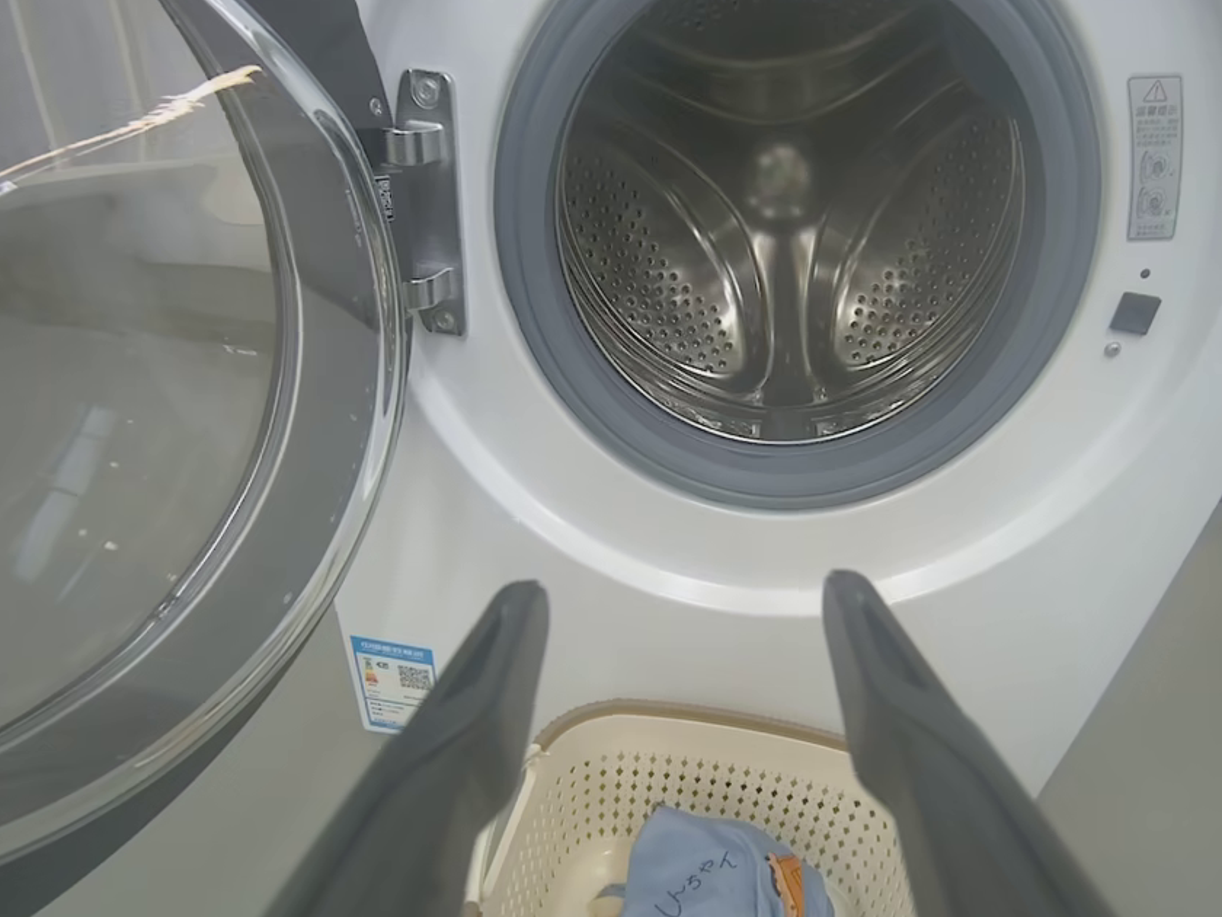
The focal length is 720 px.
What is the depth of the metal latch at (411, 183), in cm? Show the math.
True size ≈ 12.6 cm
Endpoints: (405, 72), (419, 320)
Size in the image = √((419 − 405)² + (320 − 72)²) = 248 px
Depth = focal length × true size ÷ size in the image = 720 × 12.6 ÷ 248 = 36.6 cm
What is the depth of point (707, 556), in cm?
51.6
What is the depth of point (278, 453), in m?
0.307
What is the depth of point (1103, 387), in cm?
43.3
